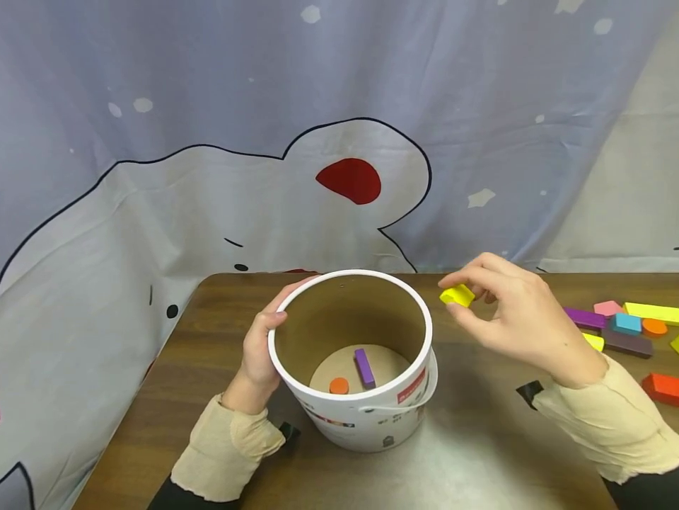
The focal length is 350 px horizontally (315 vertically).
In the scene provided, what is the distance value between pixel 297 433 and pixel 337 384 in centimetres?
10.1

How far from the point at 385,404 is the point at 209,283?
21.89 inches

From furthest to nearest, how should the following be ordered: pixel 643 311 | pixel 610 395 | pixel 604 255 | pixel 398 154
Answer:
pixel 604 255, pixel 643 311, pixel 398 154, pixel 610 395

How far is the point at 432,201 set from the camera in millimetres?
549

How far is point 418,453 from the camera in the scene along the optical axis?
1.497 feet

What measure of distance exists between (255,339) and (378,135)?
0.330 m

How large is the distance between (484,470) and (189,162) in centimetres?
62.9

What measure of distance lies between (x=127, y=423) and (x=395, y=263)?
1.792 ft

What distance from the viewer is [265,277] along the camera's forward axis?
2.538 feet

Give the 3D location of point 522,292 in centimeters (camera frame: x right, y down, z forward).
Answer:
(16.8, 3.8, 32.3)

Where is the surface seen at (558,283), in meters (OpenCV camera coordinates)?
(0.404, 0.058, 0.652)

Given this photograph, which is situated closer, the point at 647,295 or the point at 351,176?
the point at 351,176

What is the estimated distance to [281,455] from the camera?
1.587 feet

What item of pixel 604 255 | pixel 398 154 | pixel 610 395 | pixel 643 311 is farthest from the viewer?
pixel 604 255

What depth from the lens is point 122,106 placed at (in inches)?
18.02

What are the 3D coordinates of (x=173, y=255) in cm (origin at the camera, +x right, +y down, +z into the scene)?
(-32.3, 0.0, 66.3)

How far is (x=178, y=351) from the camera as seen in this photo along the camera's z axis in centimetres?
61.9

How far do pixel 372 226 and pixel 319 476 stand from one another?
41.9 cm

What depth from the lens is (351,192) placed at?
0.559 m

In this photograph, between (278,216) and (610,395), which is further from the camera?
(278,216)

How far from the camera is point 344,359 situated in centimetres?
55.4

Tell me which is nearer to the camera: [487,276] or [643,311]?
[487,276]

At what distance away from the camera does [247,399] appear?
0.382 meters
